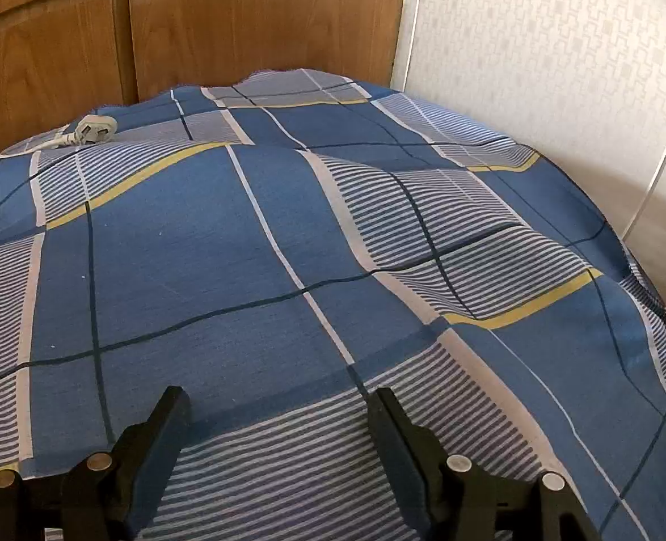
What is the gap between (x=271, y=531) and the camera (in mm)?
84

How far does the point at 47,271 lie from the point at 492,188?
0.33 m

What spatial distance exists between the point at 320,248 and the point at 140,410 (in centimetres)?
11.8

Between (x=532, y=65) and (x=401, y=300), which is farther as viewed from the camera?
(x=532, y=65)

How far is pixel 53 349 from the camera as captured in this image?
11.2cm

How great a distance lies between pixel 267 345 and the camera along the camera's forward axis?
136 mm

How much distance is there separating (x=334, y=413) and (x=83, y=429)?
3.71 inches

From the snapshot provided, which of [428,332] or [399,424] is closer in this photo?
[399,424]

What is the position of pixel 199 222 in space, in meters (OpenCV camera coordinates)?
(-0.071, -0.027, 0.179)

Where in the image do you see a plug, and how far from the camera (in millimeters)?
(93, 130), 229 millimeters

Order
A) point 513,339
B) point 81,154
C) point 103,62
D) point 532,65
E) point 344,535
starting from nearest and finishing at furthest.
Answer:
1. point 344,535
2. point 513,339
3. point 81,154
4. point 103,62
5. point 532,65

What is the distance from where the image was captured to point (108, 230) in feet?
0.56

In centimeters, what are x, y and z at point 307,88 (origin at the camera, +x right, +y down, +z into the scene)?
(-2.4, -22.3, 38.6)

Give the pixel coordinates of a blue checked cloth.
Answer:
[195, 256]

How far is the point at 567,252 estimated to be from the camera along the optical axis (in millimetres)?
182

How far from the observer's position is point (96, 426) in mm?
95

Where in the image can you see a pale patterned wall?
(542, 46)

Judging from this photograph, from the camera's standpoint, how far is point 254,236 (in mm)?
181

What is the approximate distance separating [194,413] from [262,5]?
451 mm

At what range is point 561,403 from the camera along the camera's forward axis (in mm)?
128
